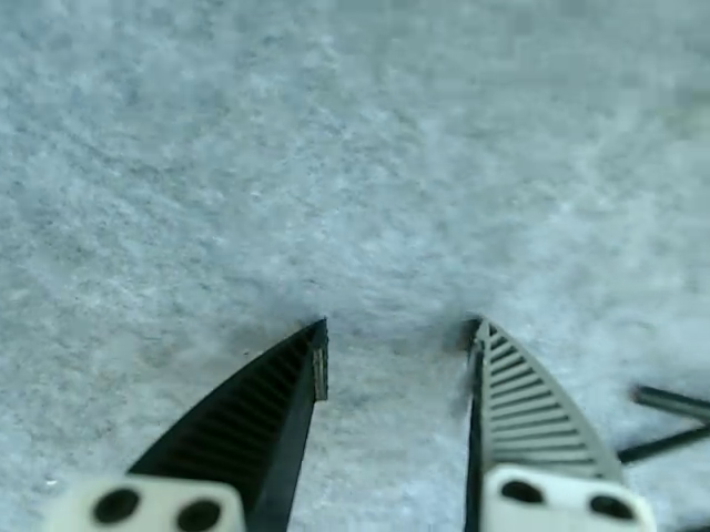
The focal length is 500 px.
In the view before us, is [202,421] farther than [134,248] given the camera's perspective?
No

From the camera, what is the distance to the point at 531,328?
16.3 cm

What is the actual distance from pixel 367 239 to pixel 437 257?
22 mm

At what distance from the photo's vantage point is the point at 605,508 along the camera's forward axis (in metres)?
0.074

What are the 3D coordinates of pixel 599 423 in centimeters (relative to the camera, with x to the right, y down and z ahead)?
(8.6, 5.5, 17.8)

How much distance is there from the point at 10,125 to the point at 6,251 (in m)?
0.038

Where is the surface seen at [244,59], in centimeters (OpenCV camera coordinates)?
(-2.9, -5.5, 13.2)

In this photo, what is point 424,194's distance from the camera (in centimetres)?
14.6

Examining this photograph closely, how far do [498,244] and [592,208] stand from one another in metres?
0.029

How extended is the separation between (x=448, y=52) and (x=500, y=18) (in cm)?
1.5

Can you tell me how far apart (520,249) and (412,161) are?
0.044 m

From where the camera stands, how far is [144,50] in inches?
5.17

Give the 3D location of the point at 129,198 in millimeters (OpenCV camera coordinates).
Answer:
(-66, -21, 146)

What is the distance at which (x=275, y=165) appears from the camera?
0.468ft

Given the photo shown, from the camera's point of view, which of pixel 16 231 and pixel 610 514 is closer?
pixel 610 514

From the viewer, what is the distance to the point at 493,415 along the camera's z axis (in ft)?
0.314

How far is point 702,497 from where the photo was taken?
186 millimetres

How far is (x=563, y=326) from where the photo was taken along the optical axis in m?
0.163

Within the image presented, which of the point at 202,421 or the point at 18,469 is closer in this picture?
the point at 202,421

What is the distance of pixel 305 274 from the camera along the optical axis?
0.510ft

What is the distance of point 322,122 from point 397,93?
0.072 ft
